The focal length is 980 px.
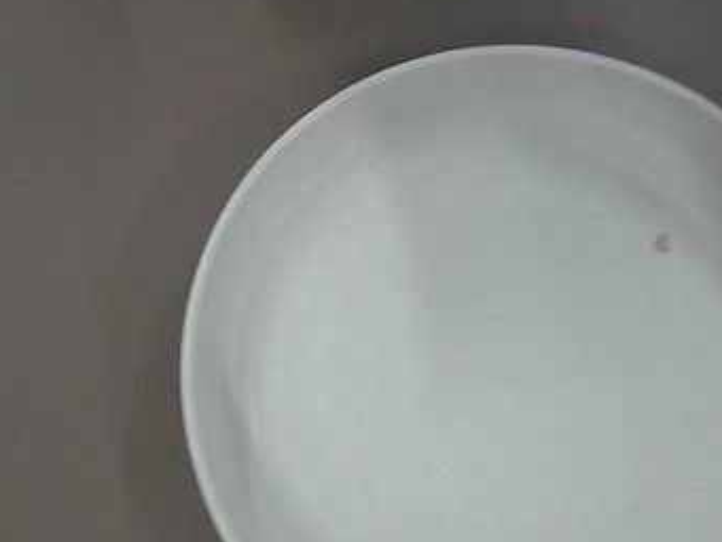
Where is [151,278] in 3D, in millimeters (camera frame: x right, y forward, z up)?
(-66, 309, -2)

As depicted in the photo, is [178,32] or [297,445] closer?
[297,445]

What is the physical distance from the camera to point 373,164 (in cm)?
31.2

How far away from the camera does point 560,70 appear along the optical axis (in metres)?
0.30

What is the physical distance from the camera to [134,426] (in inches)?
11.78

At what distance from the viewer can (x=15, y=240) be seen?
308 millimetres

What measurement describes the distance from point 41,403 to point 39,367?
1.1 cm

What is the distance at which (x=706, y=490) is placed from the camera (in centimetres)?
30.0

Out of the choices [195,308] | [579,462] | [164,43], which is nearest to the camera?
[195,308]

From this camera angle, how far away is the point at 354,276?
30.9 cm

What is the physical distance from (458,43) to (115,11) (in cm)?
11.5

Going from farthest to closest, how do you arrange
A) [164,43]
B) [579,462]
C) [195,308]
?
[164,43] → [579,462] → [195,308]

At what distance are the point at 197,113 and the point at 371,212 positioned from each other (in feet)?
0.22

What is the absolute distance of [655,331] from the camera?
31.0 cm

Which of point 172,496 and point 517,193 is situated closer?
point 172,496

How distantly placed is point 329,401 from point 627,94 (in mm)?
131

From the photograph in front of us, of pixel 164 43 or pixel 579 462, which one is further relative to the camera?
pixel 164 43

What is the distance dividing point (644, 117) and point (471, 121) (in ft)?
0.17

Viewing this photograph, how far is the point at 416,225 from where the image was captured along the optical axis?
313 millimetres

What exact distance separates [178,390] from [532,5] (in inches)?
6.76

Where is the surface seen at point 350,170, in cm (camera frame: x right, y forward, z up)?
(-0.3, 30.9, 3.2)

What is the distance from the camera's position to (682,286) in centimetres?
31.3

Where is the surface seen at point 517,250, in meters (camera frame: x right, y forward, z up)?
(0.049, 0.313, 0.006)
